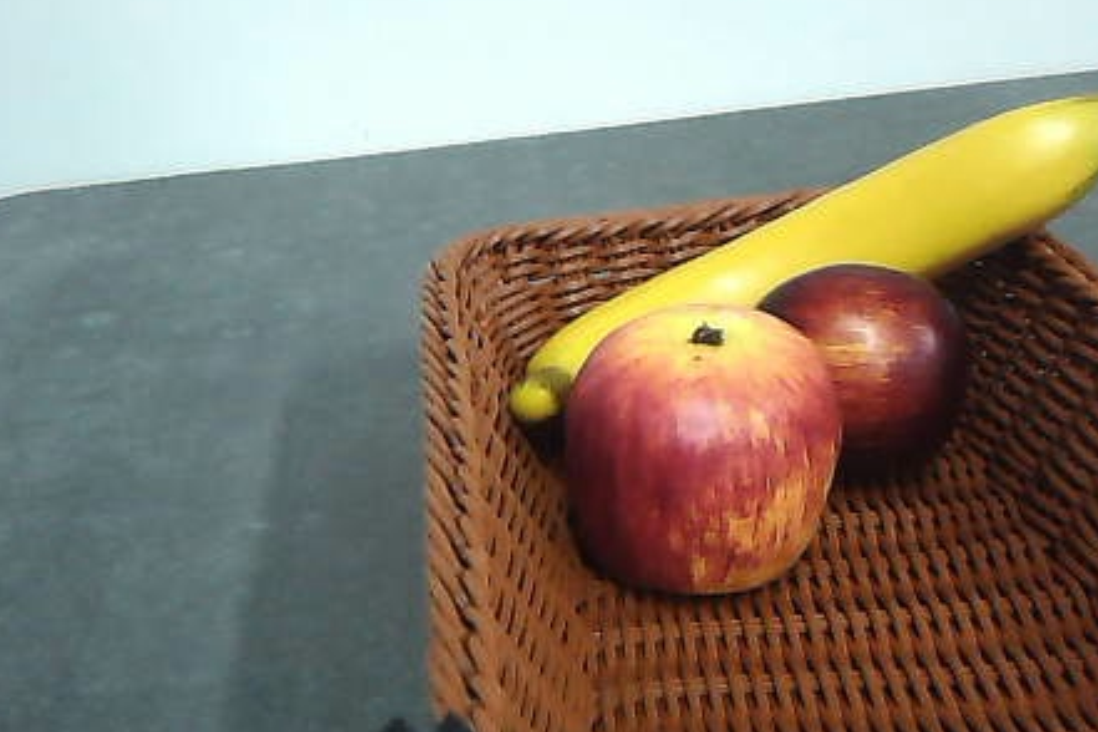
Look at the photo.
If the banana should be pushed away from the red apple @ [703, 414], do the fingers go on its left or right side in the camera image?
Left.

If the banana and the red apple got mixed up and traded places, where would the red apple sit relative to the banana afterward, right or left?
Right.

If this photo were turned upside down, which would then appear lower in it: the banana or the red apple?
The banana.

